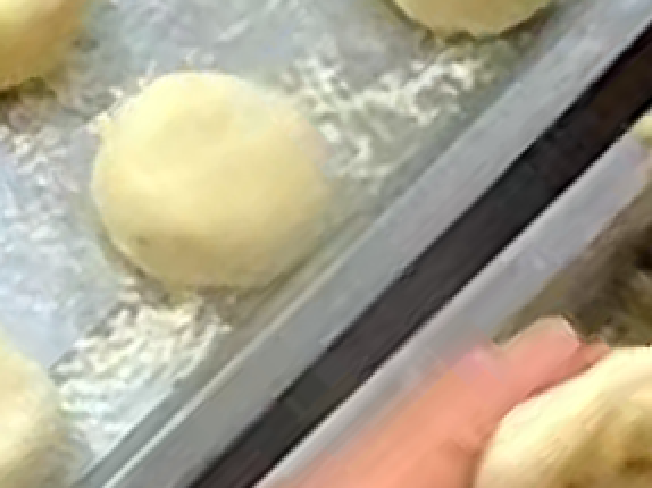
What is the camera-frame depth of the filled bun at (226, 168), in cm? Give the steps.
Edges: (90, 185), (333, 185)
Physical span across the line of sight ≈ 5.7 cm
Apparent span = 333 − 90 = 243 px
Focal length ≈ 1810 px
Depth = focal length × physical span ÷ apparent span = 1810 × 5.7 ÷ 243 = 42.5 cm
